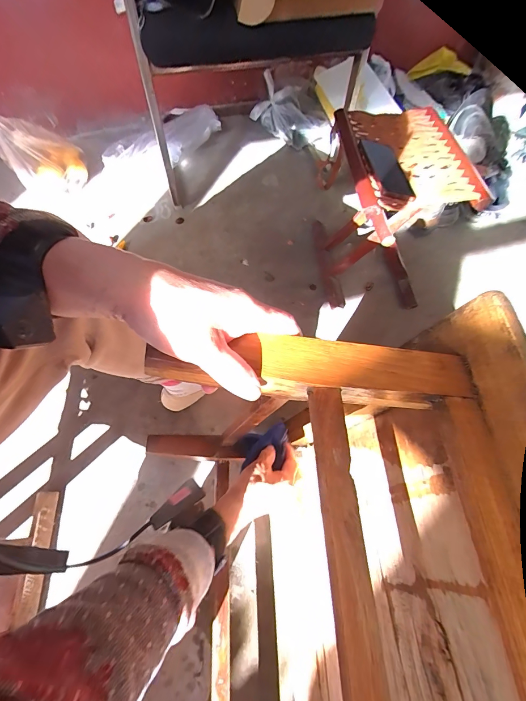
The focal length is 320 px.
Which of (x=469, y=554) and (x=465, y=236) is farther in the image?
(x=465, y=236)

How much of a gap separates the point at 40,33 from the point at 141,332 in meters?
1.353

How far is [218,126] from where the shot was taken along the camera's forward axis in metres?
1.152

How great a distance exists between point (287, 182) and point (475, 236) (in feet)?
2.022

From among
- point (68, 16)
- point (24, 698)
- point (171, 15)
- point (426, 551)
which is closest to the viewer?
point (24, 698)

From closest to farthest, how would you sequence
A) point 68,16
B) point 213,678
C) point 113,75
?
1. point 213,678
2. point 68,16
3. point 113,75

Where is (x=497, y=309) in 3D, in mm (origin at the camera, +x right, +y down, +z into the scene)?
(201, -35, 273)

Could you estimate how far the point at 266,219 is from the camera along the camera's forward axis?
3.223 feet

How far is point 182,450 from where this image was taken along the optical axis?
0.531 meters

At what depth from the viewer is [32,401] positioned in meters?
0.340

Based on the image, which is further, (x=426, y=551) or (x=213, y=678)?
(x=213, y=678)

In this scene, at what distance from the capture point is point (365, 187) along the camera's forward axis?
59.0 cm

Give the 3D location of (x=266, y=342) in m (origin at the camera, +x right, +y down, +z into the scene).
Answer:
(0.003, -0.006, 0.244)

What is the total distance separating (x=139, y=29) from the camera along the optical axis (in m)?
0.644

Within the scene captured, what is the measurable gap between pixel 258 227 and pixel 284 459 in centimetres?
72.4

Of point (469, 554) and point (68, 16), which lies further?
point (68, 16)

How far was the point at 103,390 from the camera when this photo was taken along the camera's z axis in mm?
725

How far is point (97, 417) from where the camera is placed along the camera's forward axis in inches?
27.31

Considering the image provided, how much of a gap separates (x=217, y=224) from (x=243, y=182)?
20.0cm

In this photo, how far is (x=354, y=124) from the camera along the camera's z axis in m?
0.687

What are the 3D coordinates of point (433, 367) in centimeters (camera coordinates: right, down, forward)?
(15.2, 1.5, 28.4)

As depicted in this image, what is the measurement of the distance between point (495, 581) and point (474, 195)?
2.011 feet

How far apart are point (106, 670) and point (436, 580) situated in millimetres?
287
